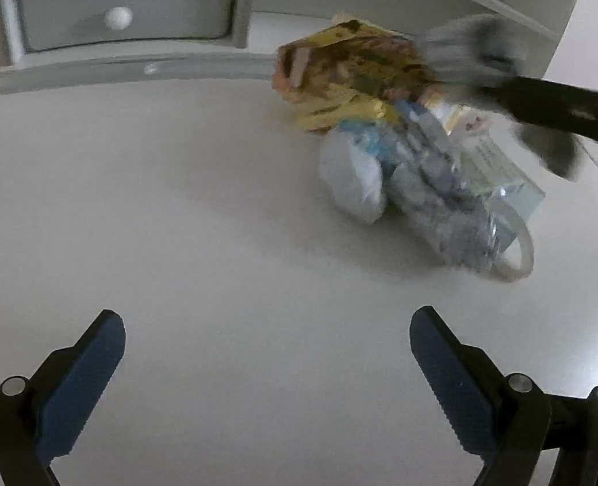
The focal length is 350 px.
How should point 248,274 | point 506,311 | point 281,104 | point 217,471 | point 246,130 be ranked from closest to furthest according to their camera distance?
point 217,471 → point 248,274 → point 506,311 → point 246,130 → point 281,104

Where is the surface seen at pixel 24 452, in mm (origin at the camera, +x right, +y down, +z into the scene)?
(-50, 42, 43)

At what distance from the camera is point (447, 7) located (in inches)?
17.93

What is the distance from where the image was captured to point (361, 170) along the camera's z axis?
0.183 metres

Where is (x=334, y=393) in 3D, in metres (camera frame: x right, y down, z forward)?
(0.016, 0.066, 0.144)

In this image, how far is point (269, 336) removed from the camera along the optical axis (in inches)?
6.08

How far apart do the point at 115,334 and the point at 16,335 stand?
76 mm

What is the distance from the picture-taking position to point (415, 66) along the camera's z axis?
0.731 ft

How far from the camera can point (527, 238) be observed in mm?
210

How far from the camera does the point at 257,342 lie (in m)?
0.151

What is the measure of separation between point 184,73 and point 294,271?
0.212 meters

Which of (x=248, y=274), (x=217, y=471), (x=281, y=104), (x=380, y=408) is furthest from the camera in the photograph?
(x=281, y=104)

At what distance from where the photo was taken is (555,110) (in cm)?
10.0

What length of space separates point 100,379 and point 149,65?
0.289 metres

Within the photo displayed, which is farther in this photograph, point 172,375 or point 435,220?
point 435,220

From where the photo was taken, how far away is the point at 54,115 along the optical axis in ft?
0.684

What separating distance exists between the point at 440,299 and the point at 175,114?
0.712 ft

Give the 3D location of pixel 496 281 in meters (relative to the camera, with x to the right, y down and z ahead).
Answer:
(0.130, 0.027, 0.205)

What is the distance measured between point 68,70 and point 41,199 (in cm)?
16.9

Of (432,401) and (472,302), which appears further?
(472,302)

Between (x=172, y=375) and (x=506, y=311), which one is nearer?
(x=172, y=375)

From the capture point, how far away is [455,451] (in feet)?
0.444

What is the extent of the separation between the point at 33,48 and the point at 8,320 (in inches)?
12.31
